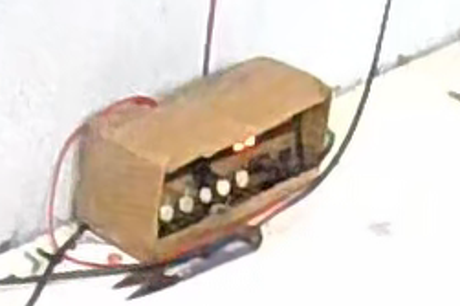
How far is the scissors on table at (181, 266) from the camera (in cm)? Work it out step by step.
Opposite edges: (115, 288), (262, 233)
Actual size ≈ 10.2 cm
Size in the image = √((262 - 115)² + (288 - 233)²) = 157 px
Focal length ≈ 1110 px
Depth = focal length × actual size / size in the image = 1110 × 10.2 / 157 = 72.1 cm
